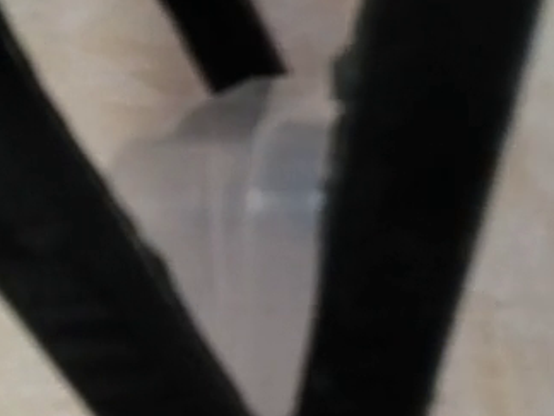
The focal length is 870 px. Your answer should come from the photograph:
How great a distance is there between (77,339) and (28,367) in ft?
0.540

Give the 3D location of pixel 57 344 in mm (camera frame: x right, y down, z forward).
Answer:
(-17, 11, 67)

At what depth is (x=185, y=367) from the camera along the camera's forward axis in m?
0.068

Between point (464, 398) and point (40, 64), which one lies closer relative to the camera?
point (40, 64)

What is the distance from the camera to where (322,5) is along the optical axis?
13.13 inches

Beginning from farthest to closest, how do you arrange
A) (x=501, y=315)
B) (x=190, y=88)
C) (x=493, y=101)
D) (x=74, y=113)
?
(x=501, y=315), (x=190, y=88), (x=74, y=113), (x=493, y=101)

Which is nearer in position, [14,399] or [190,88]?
[14,399]

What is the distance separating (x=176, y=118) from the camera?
0.276 metres

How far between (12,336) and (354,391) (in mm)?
177

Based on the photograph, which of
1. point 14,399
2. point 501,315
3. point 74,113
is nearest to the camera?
point 14,399

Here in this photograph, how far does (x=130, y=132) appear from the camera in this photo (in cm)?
26.7

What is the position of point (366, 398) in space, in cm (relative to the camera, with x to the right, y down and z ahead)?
(0.7, 1.4, 6.3)

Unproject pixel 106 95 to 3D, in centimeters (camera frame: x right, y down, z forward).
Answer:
(-5.3, -3.5, 26.8)

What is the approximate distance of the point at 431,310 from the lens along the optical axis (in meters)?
0.060

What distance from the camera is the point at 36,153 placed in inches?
2.52

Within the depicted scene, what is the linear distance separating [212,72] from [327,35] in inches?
7.73

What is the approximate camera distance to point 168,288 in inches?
2.82

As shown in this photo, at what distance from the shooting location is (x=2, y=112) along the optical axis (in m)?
0.062

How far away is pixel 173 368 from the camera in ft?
0.221

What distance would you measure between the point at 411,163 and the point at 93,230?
0.026 m

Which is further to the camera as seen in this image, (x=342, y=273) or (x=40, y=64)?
(x=40, y=64)
